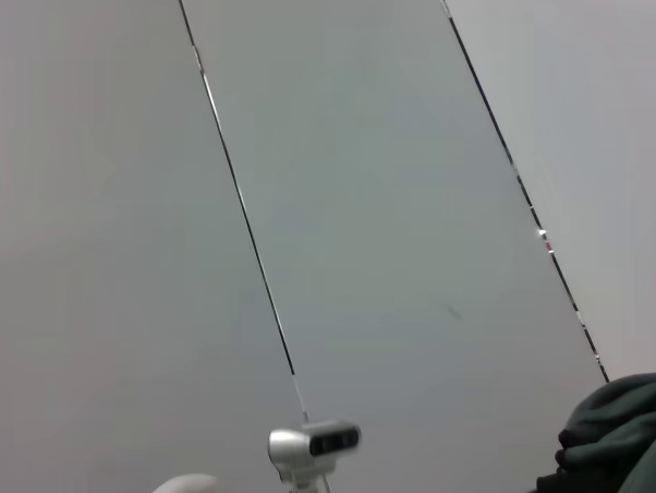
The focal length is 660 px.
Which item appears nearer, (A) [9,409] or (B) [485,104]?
(A) [9,409]

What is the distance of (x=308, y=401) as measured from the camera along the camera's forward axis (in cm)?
82.5

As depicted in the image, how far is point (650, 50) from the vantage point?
76.5 centimetres

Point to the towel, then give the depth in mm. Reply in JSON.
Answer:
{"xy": [619, 424], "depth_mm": 608}

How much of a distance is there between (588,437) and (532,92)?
20.27 inches

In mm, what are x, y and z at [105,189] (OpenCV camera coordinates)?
(-293, -75, 875)

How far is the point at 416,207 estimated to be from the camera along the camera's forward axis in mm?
944

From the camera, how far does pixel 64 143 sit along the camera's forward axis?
889mm

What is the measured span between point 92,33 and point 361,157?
0.423 m

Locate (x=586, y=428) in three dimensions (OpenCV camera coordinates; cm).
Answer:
(24.2, 17.0, 62.0)

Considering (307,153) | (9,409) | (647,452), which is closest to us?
(647,452)

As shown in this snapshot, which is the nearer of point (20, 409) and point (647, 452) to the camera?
point (647, 452)

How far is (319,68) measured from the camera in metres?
1.000

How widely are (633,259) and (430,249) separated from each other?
0.256m

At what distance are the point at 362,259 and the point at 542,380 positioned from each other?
0.945ft

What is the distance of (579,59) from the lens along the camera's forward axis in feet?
2.814

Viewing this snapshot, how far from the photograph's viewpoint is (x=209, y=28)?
0.995 metres

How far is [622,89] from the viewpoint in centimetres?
80.5
